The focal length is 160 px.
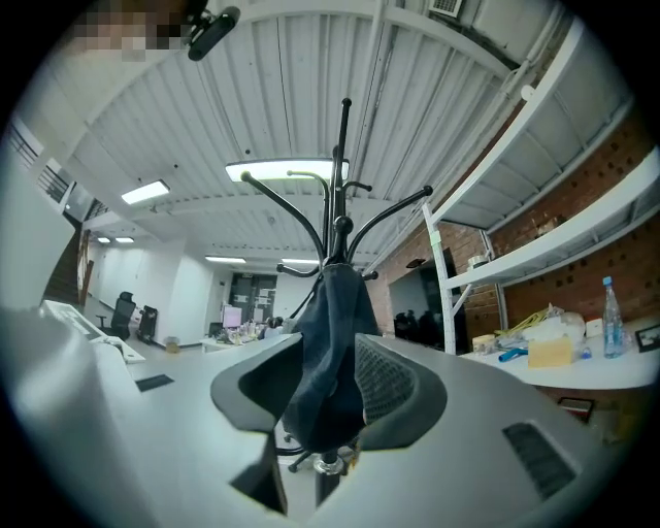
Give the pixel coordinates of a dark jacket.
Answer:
(330, 350)

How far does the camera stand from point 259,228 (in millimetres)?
2917

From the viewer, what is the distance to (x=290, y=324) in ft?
7.164

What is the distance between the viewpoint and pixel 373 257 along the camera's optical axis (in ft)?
12.475

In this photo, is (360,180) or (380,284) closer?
(360,180)

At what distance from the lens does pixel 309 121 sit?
114.0 centimetres

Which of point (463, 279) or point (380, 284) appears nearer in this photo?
point (463, 279)

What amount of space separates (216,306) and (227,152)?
184.17 inches

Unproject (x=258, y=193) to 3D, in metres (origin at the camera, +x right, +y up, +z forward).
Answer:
(-1.033, 0.967, 2.029)

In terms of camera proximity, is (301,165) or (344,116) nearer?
(344,116)

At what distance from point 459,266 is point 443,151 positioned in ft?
4.084

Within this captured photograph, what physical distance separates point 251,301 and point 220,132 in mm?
4577

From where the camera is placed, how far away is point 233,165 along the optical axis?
1.169m

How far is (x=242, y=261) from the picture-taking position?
342.4 centimetres

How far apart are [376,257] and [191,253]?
463.0 centimetres

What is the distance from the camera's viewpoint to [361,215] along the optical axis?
2483 mm

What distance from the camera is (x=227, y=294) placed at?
181.89 inches

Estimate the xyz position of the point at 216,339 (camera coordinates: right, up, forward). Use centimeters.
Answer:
(-158.4, -110.7, 174.2)
